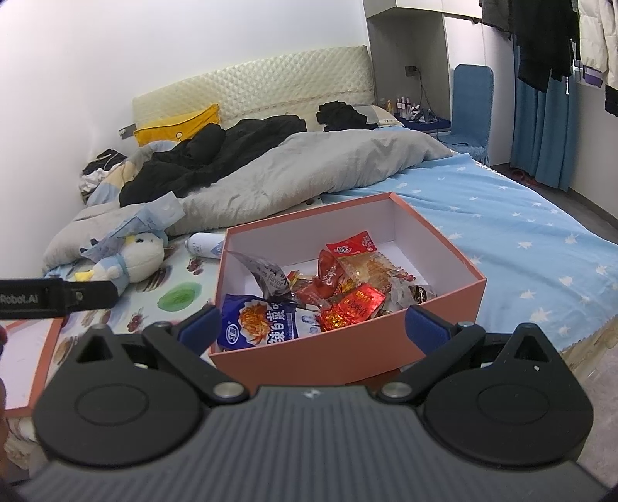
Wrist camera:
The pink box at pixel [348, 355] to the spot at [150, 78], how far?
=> 231.3 centimeters.
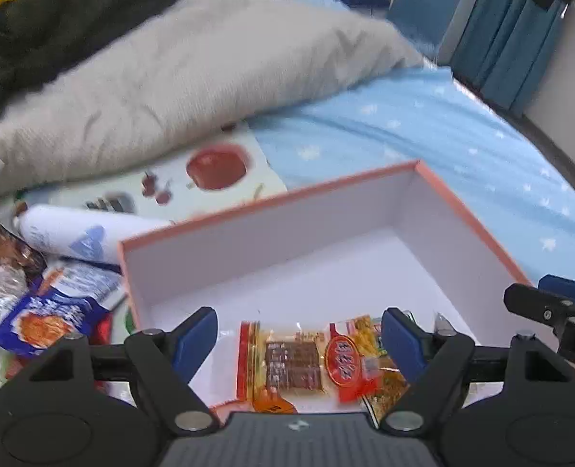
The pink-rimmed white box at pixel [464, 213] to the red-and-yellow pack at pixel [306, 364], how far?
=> 23.1 centimeters.
